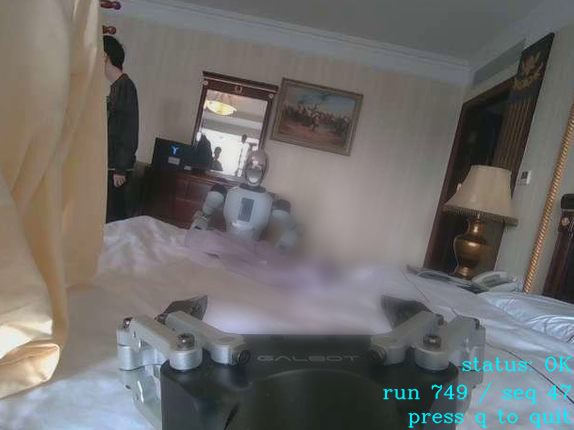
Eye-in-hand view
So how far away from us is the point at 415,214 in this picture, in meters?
3.67 m.
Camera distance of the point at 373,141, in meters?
3.65 m.
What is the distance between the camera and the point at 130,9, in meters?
3.61 m.
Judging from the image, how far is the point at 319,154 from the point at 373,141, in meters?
0.55 m.
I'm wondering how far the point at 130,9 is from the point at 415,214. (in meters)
3.48 m.
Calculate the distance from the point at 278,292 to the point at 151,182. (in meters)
2.50 m.
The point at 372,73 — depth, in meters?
3.61 m.
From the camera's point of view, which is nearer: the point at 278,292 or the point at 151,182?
The point at 278,292.
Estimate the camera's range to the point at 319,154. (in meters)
3.66 m.
